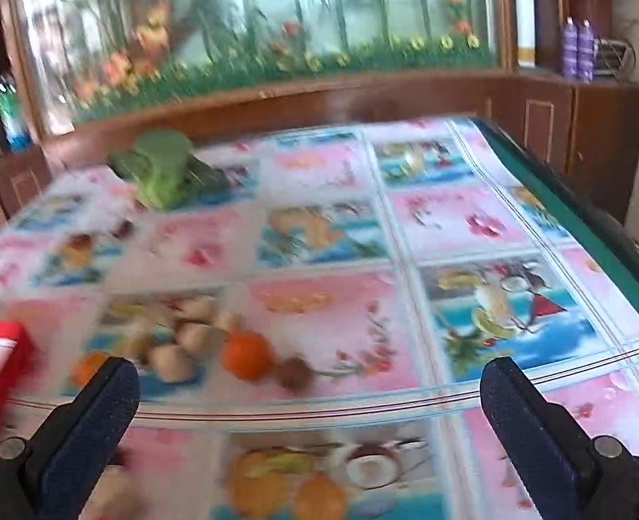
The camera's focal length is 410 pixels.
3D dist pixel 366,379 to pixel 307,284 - 5 in.
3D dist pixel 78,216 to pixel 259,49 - 39 in.
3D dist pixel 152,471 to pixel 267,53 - 53 in.
